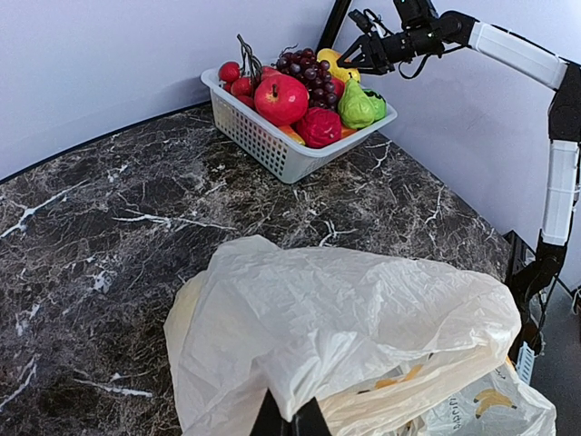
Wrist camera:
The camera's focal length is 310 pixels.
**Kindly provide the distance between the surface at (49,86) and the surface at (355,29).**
744 mm.

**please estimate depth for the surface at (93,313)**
288 mm.

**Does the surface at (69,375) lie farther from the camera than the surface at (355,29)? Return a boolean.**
False

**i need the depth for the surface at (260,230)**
434 mm.

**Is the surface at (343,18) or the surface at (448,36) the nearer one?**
The surface at (448,36).

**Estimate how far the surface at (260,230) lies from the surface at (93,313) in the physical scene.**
246 mm.

